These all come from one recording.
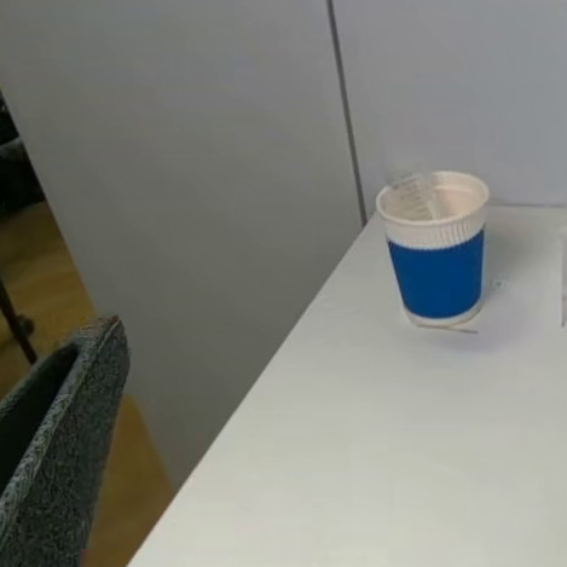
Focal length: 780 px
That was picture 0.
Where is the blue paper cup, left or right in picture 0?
right
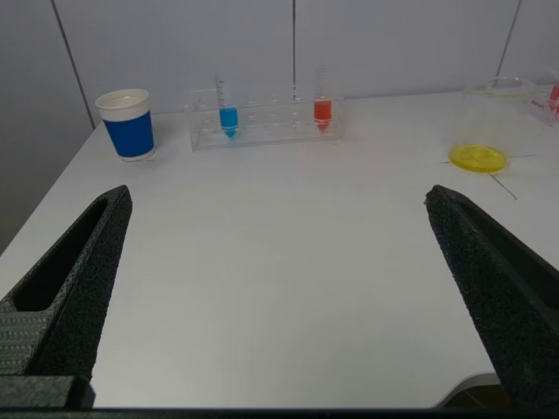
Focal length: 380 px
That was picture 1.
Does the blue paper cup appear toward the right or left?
left
